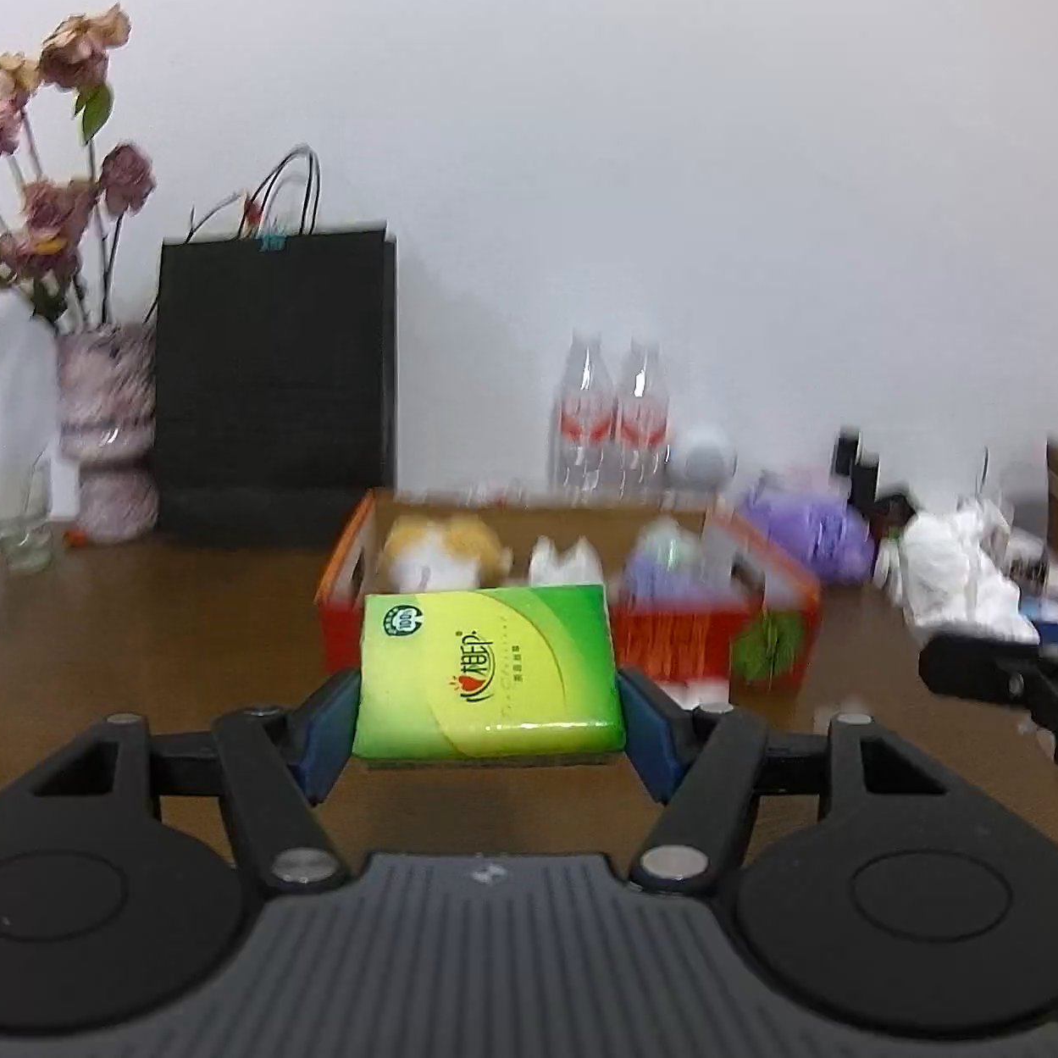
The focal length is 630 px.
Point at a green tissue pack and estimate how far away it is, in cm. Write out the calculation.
Location: (487, 669)
Endpoints: (361, 676), (616, 670)
Apparent size = sqrt((616 - 361)^2 + (676 - 670)^2) = 255 px
Real size: about 5.9 cm
Depth = focal length * real size / apparent size = 630 * 5.9 / 255 = 14.6 cm
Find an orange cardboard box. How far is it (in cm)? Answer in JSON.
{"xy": [699, 644], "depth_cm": 37.7}
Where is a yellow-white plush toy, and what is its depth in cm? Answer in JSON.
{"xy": [445, 546], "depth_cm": 50.9}
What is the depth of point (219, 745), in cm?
8.7
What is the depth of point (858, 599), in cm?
55.0
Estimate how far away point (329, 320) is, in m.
0.568
